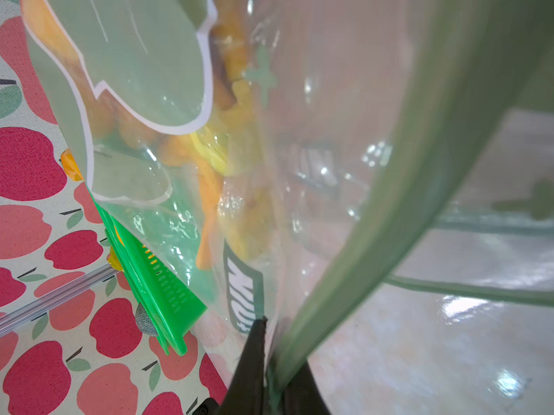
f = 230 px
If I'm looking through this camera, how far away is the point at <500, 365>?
11.9 cm
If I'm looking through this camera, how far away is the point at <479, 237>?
10.2 cm
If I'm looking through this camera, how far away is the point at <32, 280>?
67.6 cm
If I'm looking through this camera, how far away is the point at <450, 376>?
14.2 cm
